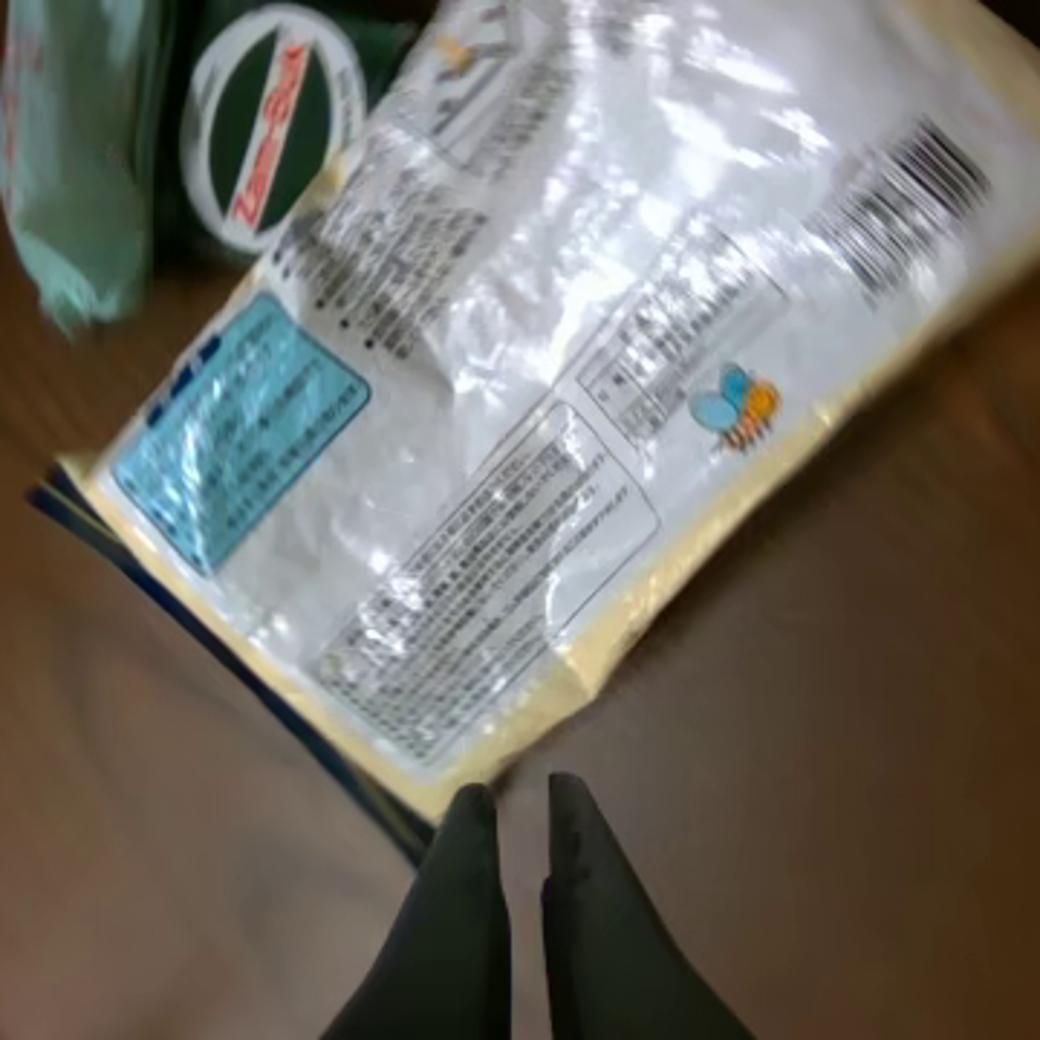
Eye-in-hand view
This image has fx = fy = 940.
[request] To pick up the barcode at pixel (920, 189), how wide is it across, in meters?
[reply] 0.016
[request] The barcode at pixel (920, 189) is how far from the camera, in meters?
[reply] 0.151
